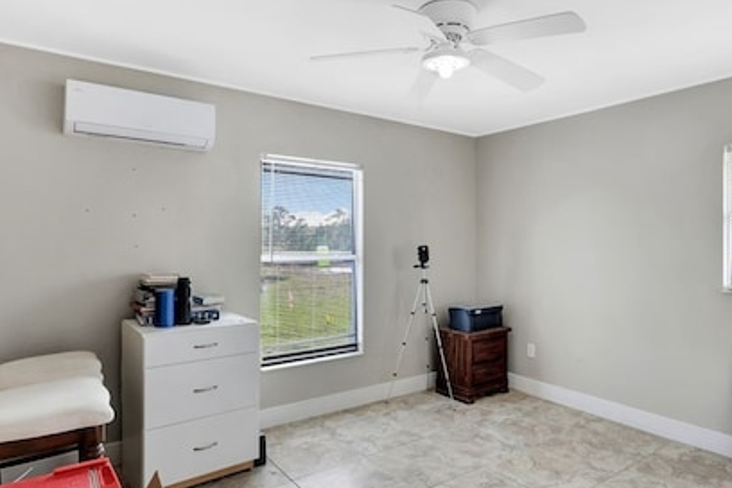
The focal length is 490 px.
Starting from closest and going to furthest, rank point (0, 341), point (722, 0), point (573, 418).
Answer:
1. point (722, 0)
2. point (0, 341)
3. point (573, 418)

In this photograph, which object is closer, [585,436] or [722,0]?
[722,0]

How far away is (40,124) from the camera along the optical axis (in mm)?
2703

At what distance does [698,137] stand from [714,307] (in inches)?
44.0

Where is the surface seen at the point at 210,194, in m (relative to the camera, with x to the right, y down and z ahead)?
(-1.04, -0.33, 3.25)

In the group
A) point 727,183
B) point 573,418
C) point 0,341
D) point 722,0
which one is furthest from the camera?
point 573,418

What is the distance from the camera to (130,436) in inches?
107

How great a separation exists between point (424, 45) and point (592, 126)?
1.89 meters

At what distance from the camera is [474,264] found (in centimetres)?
476

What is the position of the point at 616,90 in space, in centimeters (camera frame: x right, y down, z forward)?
(174, -107, 335)

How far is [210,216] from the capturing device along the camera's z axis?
3252mm

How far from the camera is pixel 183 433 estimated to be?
258 centimetres

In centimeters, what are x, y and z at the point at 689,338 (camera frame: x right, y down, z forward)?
(217, 63, 325)

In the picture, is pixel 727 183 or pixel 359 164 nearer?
pixel 727 183

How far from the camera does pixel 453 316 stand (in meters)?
4.26

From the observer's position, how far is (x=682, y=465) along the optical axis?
2934 mm

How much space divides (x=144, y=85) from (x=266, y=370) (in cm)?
206

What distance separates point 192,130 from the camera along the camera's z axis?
9.67ft

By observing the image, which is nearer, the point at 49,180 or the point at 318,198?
the point at 49,180

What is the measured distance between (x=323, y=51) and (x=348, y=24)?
0.36 meters

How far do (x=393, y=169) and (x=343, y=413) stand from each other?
2.04 m

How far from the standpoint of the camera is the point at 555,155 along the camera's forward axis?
4.05m

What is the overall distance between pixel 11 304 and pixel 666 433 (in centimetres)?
414
